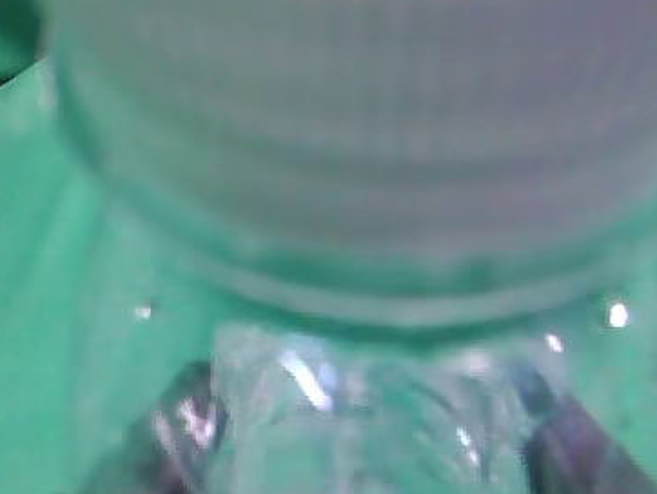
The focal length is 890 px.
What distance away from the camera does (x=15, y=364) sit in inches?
18.79

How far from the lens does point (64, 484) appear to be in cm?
42.0

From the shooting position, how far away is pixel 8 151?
1.955 ft

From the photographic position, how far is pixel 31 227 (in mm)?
540

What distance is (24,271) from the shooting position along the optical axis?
51.9 centimetres

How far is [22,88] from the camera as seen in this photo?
0.635 meters
